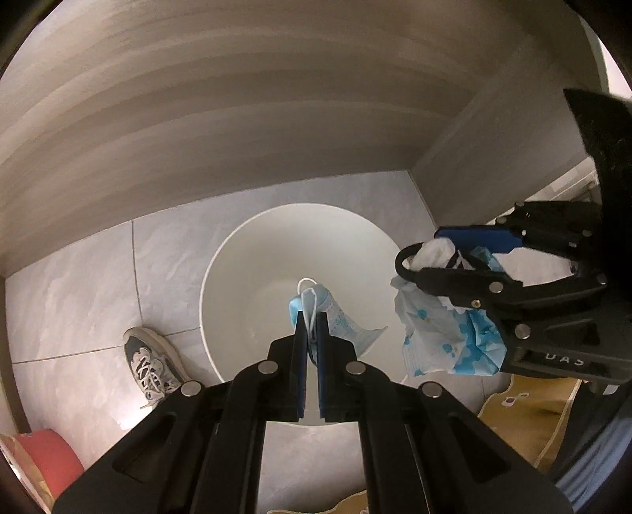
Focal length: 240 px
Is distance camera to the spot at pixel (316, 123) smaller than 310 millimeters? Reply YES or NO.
NO
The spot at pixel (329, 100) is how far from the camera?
349 millimeters
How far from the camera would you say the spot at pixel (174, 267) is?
470 millimeters
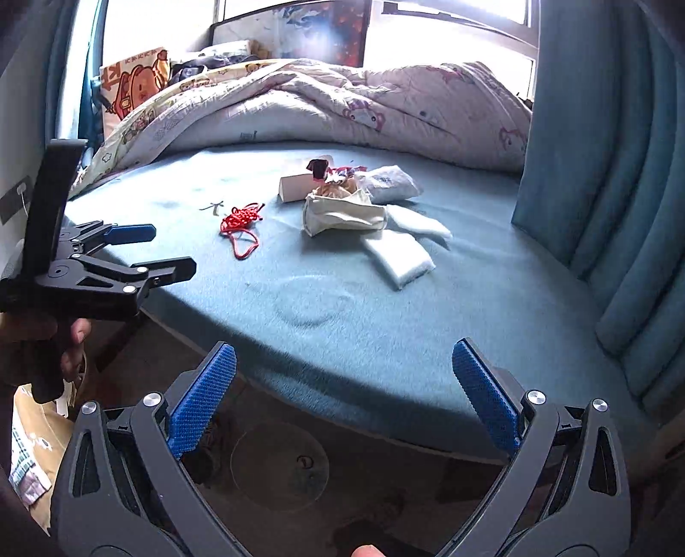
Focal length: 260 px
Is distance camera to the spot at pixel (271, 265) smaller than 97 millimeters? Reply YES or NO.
NO
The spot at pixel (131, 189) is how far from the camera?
394 millimeters
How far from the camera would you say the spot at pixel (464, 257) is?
271 millimeters
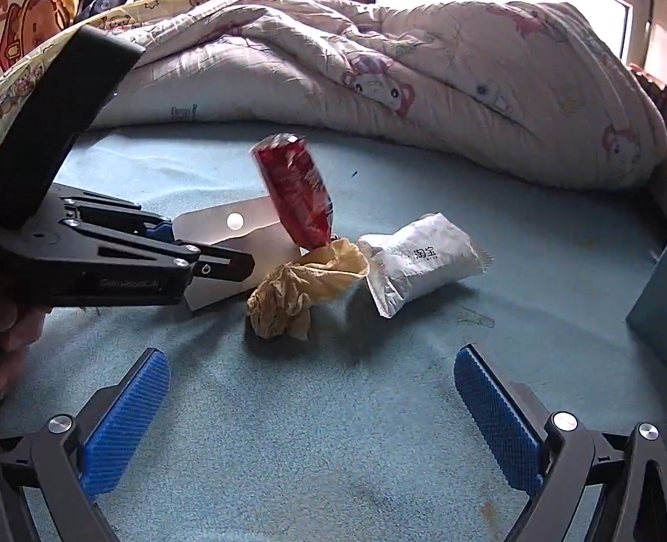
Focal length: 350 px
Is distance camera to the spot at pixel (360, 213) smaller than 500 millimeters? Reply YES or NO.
YES
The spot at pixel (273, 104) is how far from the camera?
438 millimeters
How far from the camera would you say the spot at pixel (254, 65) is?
411 millimeters
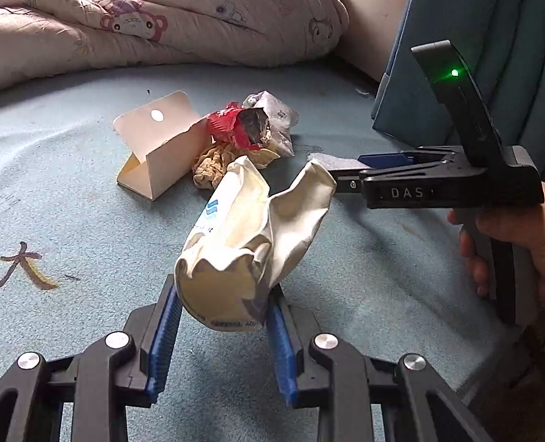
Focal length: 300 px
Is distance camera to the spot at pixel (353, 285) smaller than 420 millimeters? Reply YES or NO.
YES
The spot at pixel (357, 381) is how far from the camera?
66 millimeters
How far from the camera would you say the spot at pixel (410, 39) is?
303 millimeters
